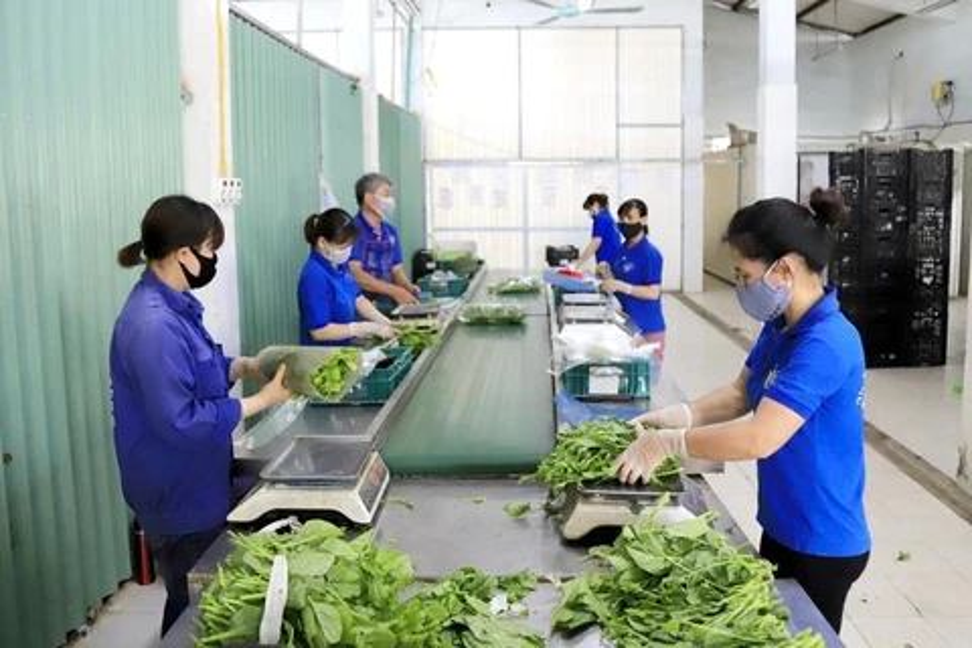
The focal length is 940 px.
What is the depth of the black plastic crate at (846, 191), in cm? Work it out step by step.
Edge pixels: (830, 185), (861, 185)
True size ≈ 26.8 cm
Size in pixels = 861 − 830 = 31 px
Distance = focal length × true size / size in pixels = 940 × 26.8 / 31 = 812.6 cm
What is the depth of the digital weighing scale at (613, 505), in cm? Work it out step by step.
Edge pixels: (556, 524), (685, 508)
True size ≈ 29.8 cm
Size in pixels = √((685 − 556)² + (524 − 508)²) = 130 px
Distance = focal length × true size / size in pixels = 940 × 29.8 / 130 = 215.5 cm
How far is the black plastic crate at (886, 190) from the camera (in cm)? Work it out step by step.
Edge pixels: (865, 191), (906, 190)
True size ≈ 36.1 cm
Size in pixels = √((906 − 865)² + (191 − 190)²) = 41 px
Distance = focal length × true size / size in pixels = 940 × 36.1 / 41 = 827.7 cm
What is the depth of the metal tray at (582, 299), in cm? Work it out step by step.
Edge pixels: (561, 298), (609, 299)
True size ≈ 27.4 cm
Size in pixels = √((609 − 561)² + (299 − 298)²) = 48 px
Distance = focal length × true size / size in pixels = 940 × 27.4 / 48 = 536.6 cm
